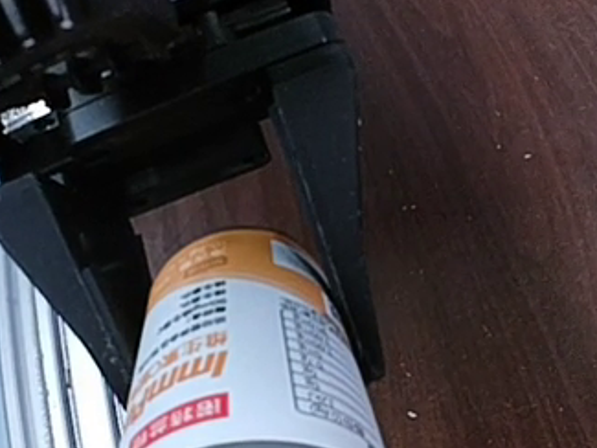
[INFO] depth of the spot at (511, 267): 0.382 meters
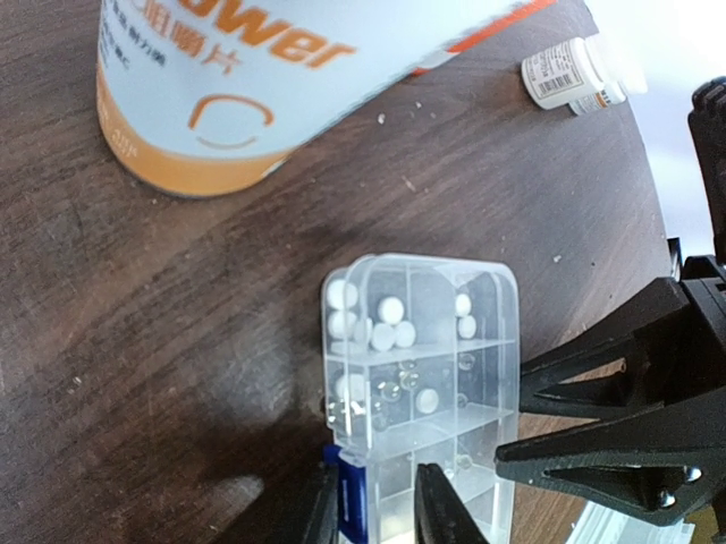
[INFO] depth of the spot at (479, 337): 0.129 meters
